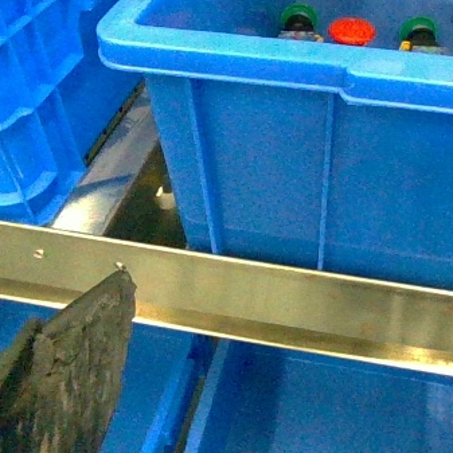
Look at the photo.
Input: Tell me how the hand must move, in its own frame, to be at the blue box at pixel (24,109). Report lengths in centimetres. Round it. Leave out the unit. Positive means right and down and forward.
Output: -18, 6, 23
